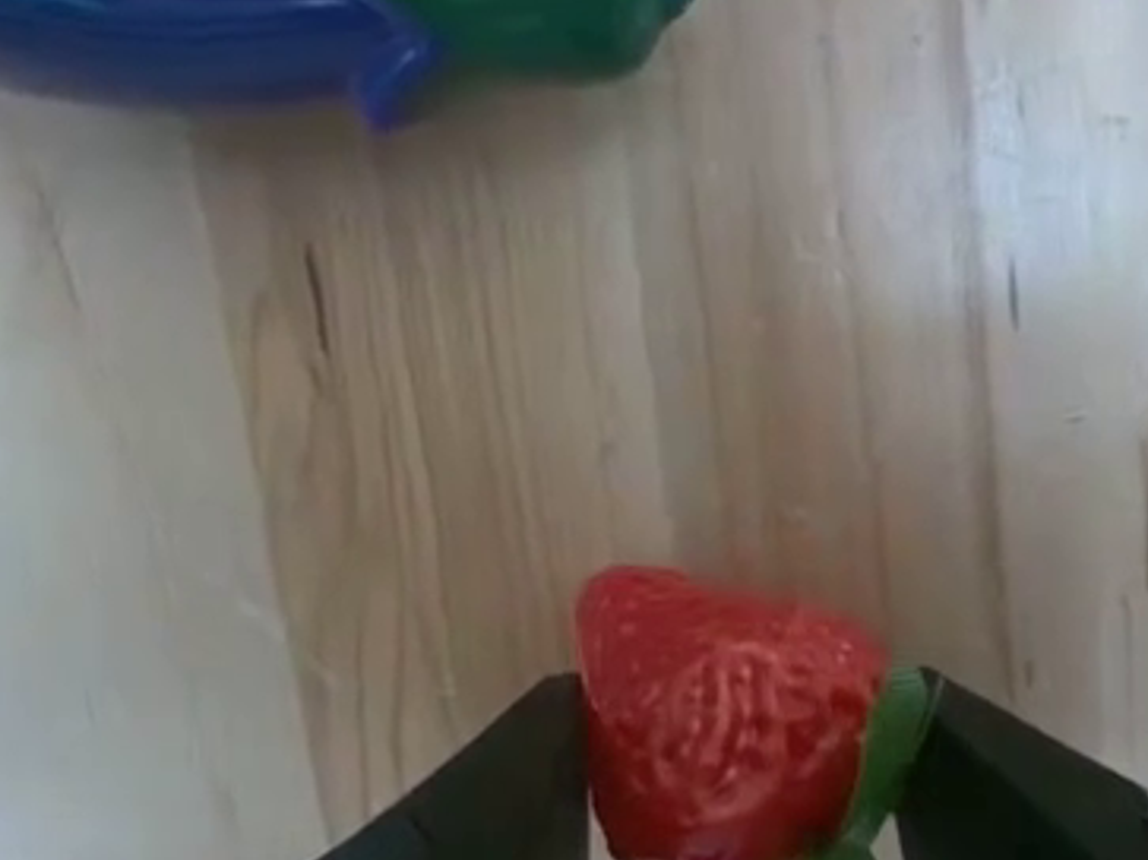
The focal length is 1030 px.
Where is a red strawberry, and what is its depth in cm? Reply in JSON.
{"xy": [735, 675], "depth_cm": 8.4}
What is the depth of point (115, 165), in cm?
10.5
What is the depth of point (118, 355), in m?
0.109
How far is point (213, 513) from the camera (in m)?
0.112
